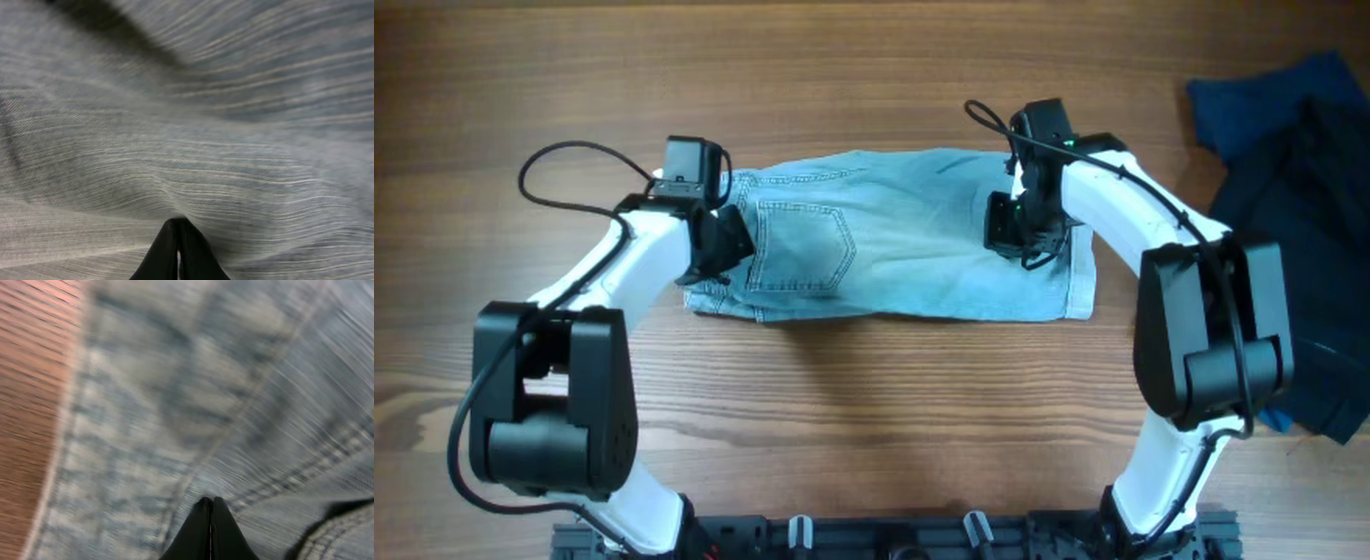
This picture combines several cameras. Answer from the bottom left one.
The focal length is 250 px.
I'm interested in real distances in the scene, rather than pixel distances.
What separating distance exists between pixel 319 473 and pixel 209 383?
6.9 centimetres

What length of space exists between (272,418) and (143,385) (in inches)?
2.20

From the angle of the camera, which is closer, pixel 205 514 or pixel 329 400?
pixel 205 514

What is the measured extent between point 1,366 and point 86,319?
3.6 centimetres

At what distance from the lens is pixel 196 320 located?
9.7cm

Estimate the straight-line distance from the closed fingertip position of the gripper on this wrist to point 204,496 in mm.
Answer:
16

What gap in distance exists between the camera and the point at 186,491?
0.110 meters

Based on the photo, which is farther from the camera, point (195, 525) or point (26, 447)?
point (26, 447)

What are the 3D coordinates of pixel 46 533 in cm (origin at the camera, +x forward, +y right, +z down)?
(11.2, -5.9, 4.8)

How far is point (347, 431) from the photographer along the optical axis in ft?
0.369

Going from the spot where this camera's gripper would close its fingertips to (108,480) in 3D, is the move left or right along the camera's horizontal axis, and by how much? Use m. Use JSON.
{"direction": "left", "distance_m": 0.040}

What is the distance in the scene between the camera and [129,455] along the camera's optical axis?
10.6 centimetres

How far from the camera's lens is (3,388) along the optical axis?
0.100 m

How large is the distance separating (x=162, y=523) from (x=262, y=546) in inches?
1.98

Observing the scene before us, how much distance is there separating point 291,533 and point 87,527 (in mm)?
94

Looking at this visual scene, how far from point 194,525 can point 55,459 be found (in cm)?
6.6

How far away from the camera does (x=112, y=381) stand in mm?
100

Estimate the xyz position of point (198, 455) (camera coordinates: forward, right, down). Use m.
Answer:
(0.108, 0.005, 0.015)

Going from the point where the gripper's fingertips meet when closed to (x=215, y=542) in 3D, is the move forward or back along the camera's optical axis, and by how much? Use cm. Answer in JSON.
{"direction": "back", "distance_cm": 3.2}

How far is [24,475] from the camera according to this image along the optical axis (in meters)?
0.106

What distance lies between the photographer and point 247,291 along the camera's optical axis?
96 mm

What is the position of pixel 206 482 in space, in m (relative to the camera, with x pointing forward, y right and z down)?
(0.110, 0.009, 0.027)

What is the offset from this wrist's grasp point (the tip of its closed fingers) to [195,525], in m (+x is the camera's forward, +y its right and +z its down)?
(-0.024, -0.006, -0.004)

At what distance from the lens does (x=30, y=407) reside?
101 mm

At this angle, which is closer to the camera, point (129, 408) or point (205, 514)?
point (205, 514)
